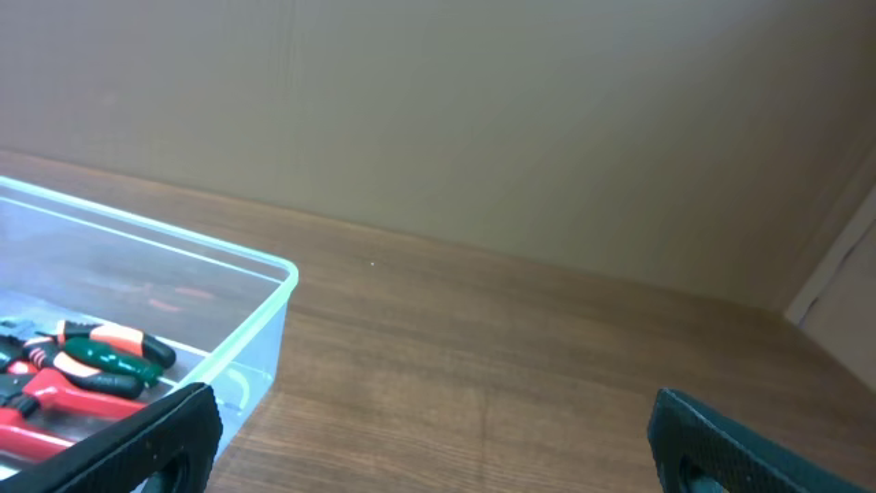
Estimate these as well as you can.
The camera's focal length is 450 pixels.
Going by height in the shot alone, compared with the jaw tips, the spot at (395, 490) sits lower.
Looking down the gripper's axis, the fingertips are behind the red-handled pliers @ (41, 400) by 0.130 m.
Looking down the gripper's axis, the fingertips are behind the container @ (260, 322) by 0.136 m.
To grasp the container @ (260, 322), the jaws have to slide left.
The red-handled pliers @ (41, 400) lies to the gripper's left.
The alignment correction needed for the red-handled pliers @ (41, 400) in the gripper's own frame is 0.239 m left and 0.126 m down.
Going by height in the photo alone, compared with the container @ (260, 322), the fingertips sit lower.
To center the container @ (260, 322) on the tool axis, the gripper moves 0.098 m left and 0.072 m down.
